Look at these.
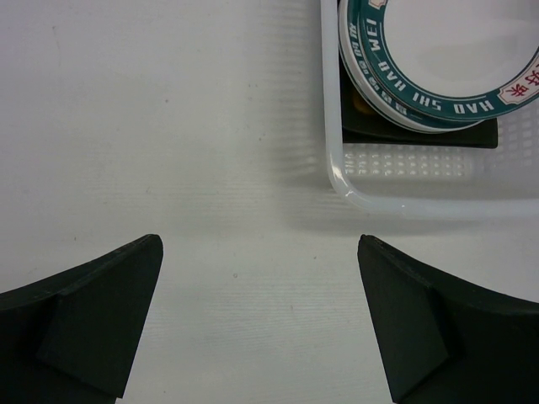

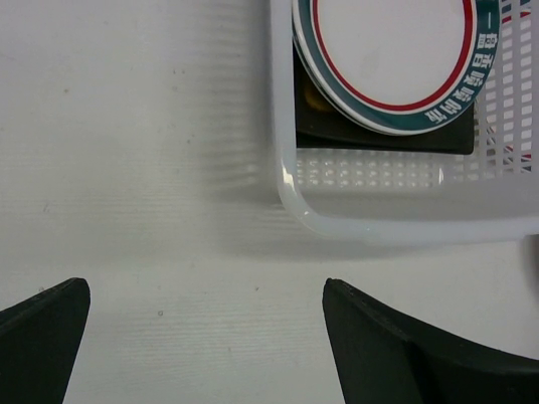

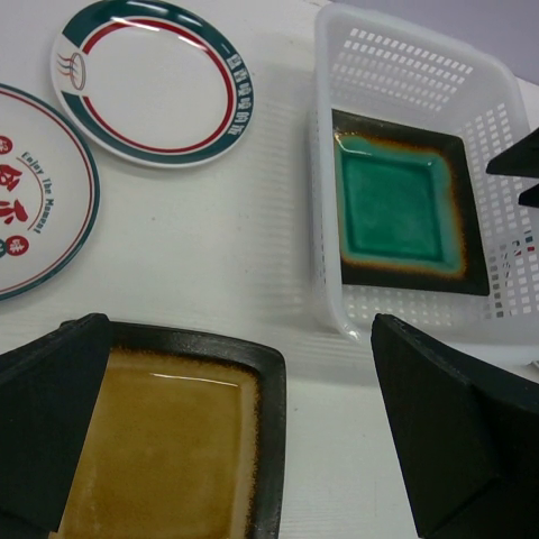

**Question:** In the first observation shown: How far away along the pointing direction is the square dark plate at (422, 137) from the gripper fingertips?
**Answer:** 185 millimeters

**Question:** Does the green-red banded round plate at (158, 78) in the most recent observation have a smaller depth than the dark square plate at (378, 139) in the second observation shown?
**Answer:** nope

